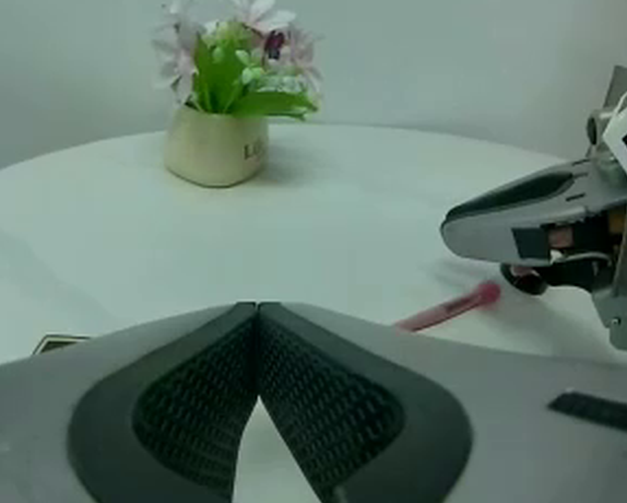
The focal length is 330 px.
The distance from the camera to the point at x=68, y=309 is 18 cm.
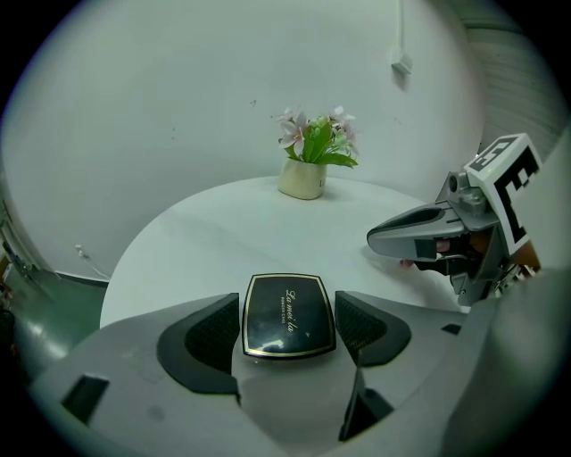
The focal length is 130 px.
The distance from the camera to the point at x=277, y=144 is 38 cm.
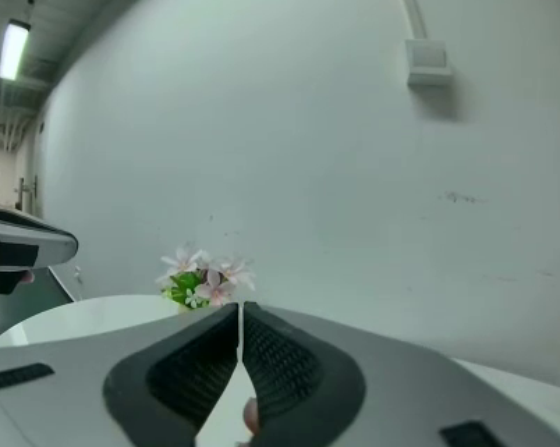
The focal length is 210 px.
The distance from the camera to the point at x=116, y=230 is 78 cm.
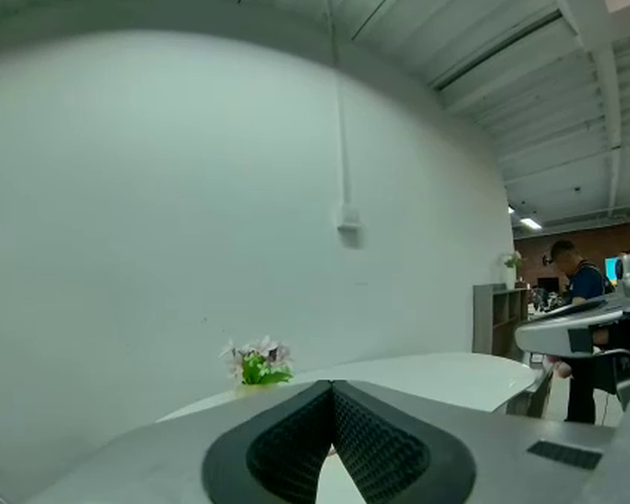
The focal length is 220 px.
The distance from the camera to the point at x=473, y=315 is 123 cm.
